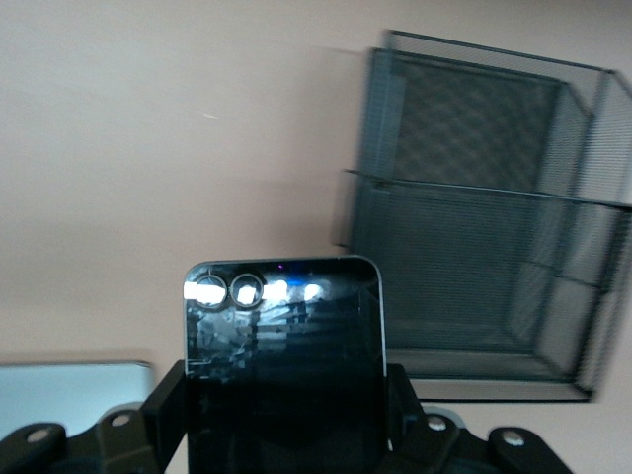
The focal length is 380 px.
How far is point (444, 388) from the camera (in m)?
0.368
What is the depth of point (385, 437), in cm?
14.3
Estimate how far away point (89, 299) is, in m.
0.440
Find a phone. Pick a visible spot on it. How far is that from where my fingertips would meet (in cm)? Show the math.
Where the fingertips would meet: pixel (293, 377), depth ≈ 16.4 cm
Phone: pixel (286, 364), depth ≈ 14.6 cm
Ahead = object depth - fingertip depth = 14.6 - 16.4 = -1.8 cm
Right of the fingertips ≈ -0.1 cm
Down from the fingertips ≈ -1.1 cm
Total distance = sqrt(ahead^2 + right^2 + down^2) = sqrt((-1.8)^2 + (-0.1)^2 + (-1.1)^2) = 2.1 cm
